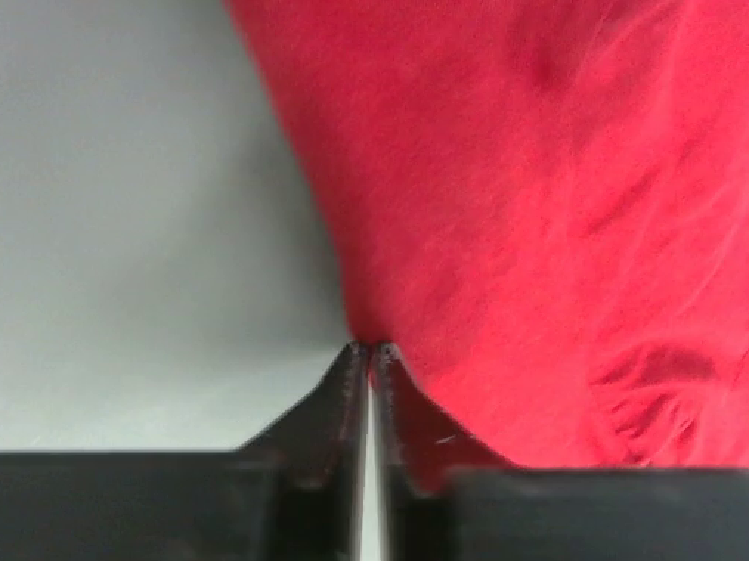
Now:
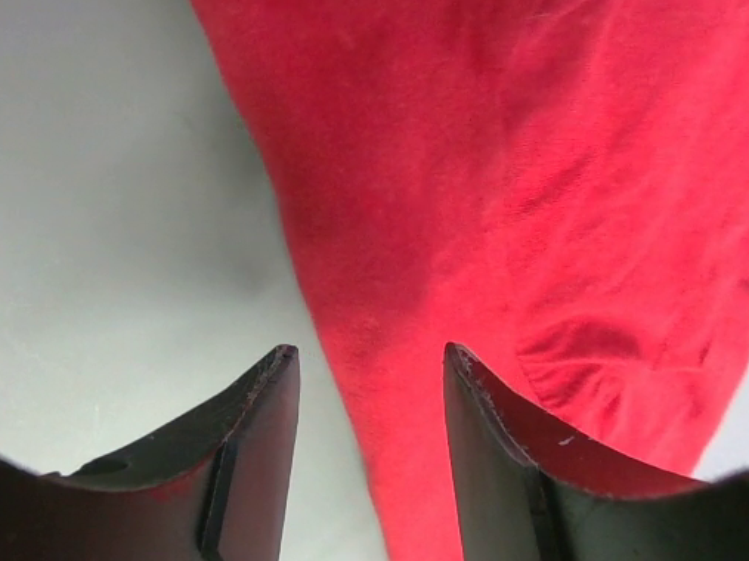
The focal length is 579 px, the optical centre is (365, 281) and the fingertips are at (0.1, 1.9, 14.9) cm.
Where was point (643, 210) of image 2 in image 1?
[715, 224]
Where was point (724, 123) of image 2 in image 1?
out of view
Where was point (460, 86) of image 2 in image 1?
[526, 106]
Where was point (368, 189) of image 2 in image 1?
[431, 224]
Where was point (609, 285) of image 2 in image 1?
[682, 306]
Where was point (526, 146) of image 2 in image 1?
[594, 164]
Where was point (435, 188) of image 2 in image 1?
[500, 215]
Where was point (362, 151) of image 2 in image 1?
[425, 184]
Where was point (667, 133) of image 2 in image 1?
[739, 142]
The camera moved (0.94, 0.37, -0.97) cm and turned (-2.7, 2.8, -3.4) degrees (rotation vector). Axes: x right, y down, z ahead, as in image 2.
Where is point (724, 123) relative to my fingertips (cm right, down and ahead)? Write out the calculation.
Same point in image 1: out of view, so can't triangulate
Depth ≈ 20.3 cm
Right of the camera ≈ 12.8 cm
Down from the camera ≈ -5.6 cm
From the fingertips = (right, down, depth) - fingertips = (12.8, -5.6, 20.3) - (0.1, 1.9, 14.9) = (12.7, -7.5, 5.4) cm
Would the fingertips close on that exact spot? no
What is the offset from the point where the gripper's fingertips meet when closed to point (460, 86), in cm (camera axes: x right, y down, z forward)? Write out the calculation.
Same point in image 1: (526, 106)
Lens distortion: small
Corrected for the turn = (526, 106) rotated by (2.7, -2.8, 3.4) degrees = (509, 87)
Parallax in x = 509 - 460 = 49 px
Pixels from centre = 509 - 365 = 144 px
Depth = (focal length · move right - pixels from centre · move ahead) / parallax = (579 · 0.94 - 144 · (-0.97)) / 49 = (544.26 - (-139.68)) / 49 = 683.94 / 49 = 14.0 cm
Right of the camera = (x - centre x) · depth / focal length = (460 - 365) · 14.0 / 579 = 2.3 cm
Down from the camera = (y - centre y) · depth / focal length = (86 - 281) · 14.0 / 579 = -4.7 cm
From the fingertips = (right, down, depth) - fingertips = (2.3, -4.7, 14.0) - (0.1, 1.9, 14.9) = (2.2, -6.6, -0.9) cm
Would the fingertips close on that exact spot? no
